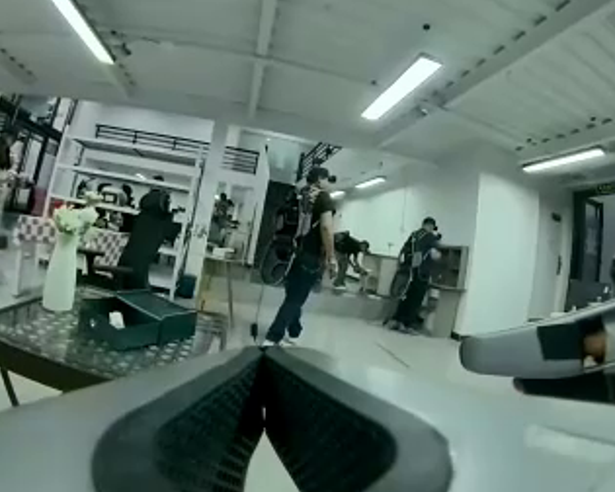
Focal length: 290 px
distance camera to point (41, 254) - 2.88 m
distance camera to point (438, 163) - 4.83 m
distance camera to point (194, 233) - 3.92 m
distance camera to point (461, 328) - 3.98 m
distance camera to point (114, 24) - 2.13 m
